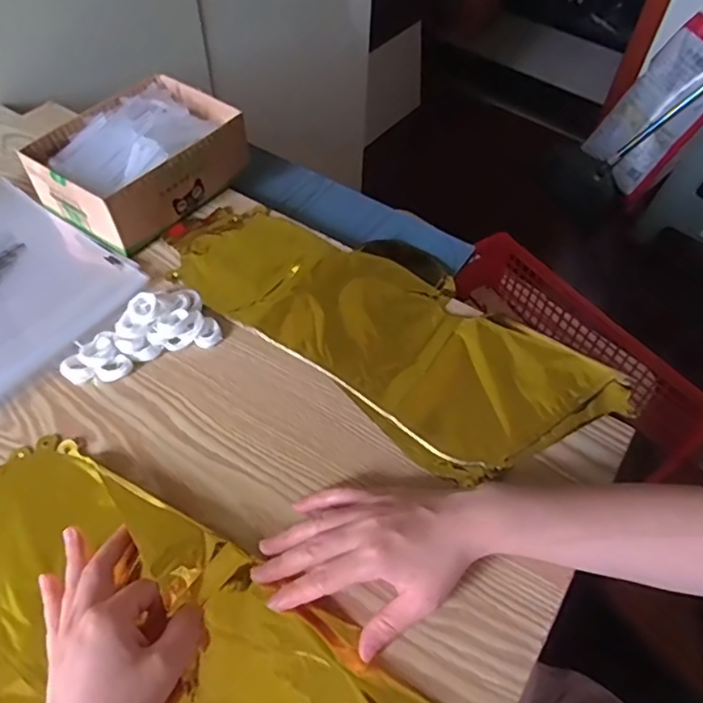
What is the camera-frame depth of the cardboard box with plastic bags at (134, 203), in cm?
59.4
